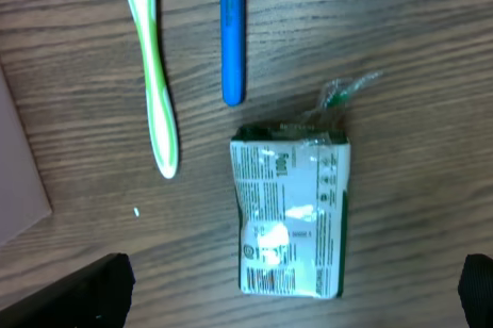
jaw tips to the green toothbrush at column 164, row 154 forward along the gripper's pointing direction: 9.1 centimeters
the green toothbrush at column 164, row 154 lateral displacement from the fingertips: Left: 6.7 centimeters
